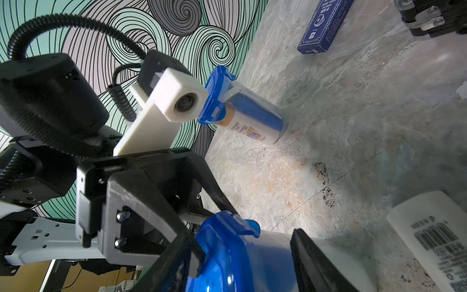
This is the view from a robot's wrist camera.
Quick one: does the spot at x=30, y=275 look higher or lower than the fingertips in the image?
Lower.

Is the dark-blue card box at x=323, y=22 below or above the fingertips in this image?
Above.

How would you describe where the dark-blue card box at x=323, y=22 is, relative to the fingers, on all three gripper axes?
Right: 13.7 centimeters / up: 13.4 centimeters / forward: 26.1 centimeters.

